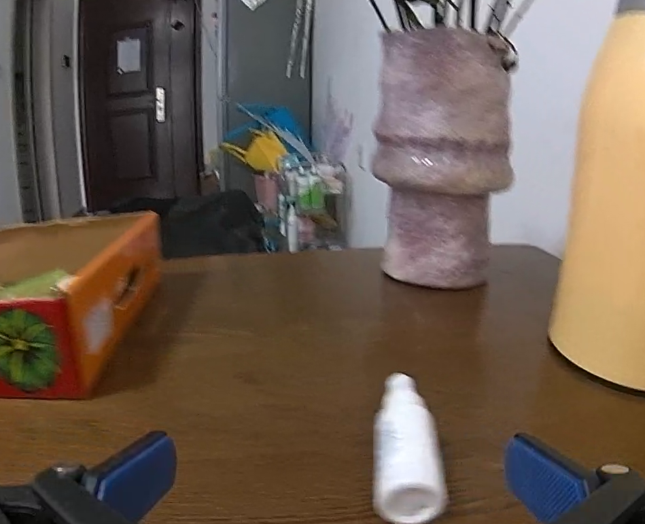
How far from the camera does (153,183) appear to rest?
4.464 metres

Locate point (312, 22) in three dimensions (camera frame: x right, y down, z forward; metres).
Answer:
(-0.069, -1.397, 2.708)

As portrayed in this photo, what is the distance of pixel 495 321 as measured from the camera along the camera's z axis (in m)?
0.392

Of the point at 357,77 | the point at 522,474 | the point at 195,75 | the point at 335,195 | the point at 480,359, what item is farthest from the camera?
the point at 195,75

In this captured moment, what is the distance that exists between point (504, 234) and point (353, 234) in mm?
1150

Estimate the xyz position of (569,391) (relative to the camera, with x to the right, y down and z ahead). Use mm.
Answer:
(159, 80, 290)

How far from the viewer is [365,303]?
431 millimetres

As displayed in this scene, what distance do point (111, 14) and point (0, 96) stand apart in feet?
5.792

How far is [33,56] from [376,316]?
4.094 metres

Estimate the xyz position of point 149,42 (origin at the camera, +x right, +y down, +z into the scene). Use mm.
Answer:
(-1555, -2010, 4091)

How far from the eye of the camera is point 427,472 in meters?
0.190

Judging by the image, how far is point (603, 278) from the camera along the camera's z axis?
0.291 metres

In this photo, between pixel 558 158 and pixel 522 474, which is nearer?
pixel 522 474

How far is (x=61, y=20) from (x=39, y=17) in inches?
14.22

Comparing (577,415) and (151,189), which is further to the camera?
(151,189)

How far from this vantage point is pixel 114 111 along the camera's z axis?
165.60 inches

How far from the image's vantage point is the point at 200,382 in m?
0.306

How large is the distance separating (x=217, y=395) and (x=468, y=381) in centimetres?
15.7

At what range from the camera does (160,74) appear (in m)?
4.198

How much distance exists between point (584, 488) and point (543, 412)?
0.207 m

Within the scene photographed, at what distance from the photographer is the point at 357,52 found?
1.793 m

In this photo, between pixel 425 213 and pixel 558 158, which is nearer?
pixel 425 213

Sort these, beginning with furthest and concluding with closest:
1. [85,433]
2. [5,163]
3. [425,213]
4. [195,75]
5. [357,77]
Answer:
[195,75] → [5,163] → [357,77] → [425,213] → [85,433]
